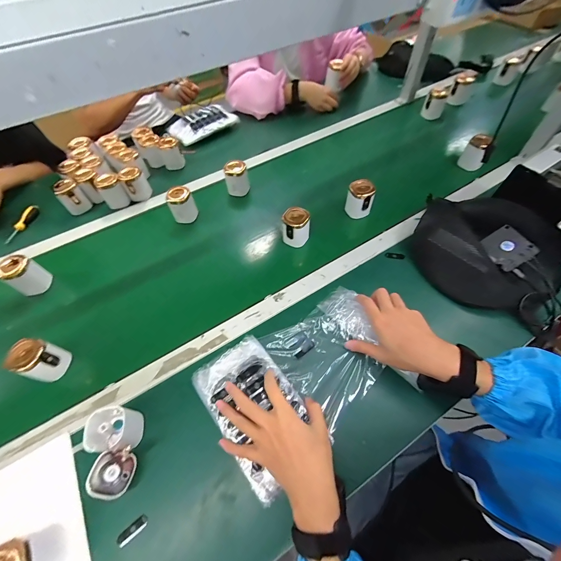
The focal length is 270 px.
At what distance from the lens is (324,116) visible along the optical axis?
1.002m

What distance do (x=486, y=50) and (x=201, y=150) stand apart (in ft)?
3.681

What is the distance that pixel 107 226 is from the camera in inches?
27.13

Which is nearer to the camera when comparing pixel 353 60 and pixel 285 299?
pixel 285 299

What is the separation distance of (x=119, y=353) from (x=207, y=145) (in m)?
0.688

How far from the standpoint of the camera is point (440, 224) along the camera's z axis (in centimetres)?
57.6

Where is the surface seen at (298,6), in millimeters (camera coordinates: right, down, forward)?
(18, -281, 279)

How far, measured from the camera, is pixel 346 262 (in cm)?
60.5

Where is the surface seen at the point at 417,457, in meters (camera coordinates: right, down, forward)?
(0.251, 0.323, 0.499)

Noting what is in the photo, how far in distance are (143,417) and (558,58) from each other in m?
1.784

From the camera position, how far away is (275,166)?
789 millimetres

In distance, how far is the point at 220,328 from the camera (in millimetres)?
534

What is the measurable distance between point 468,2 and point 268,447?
1.769 feet

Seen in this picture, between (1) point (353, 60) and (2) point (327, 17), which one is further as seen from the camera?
(1) point (353, 60)

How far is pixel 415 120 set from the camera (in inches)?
35.08

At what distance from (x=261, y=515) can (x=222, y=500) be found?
62 millimetres

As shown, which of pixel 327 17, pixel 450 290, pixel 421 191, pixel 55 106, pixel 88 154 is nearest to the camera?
pixel 55 106

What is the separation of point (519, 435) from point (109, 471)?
0.555 m

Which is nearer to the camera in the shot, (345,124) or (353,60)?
(345,124)

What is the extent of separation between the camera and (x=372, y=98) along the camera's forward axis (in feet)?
3.481

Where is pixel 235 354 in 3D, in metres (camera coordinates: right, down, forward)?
(-0.079, 0.129, 0.477)

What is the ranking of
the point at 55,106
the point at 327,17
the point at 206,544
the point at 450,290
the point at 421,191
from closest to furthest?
the point at 55,106 → the point at 327,17 → the point at 206,544 → the point at 450,290 → the point at 421,191

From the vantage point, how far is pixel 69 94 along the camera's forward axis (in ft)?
0.645
